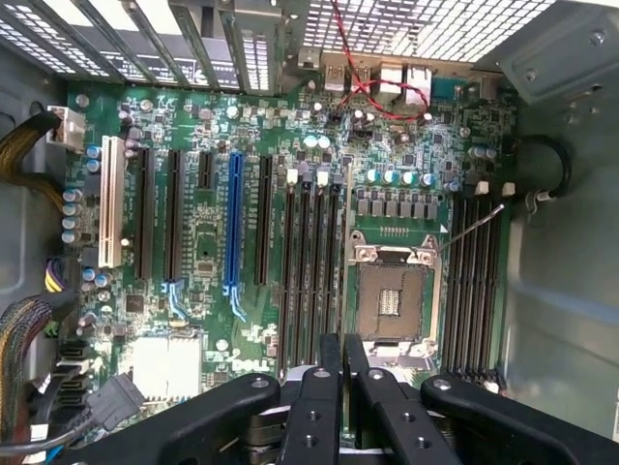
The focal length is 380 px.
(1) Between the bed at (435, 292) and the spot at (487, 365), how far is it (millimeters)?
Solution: No bed visible.
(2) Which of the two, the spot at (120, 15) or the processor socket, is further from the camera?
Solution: processor socket
